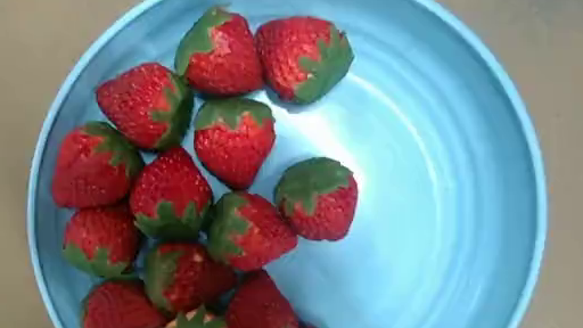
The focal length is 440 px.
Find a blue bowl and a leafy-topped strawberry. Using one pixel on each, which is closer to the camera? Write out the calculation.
Blue bowl: at (424, 290), depth ≈ 19.0 cm
Leafy-topped strawberry: at (216, 57), depth ≈ 15.1 cm
Depths: 15.1 < 19.0
Answer: leafy-topped strawberry
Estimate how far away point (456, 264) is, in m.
0.185
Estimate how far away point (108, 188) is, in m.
0.165
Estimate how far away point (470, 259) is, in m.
0.182
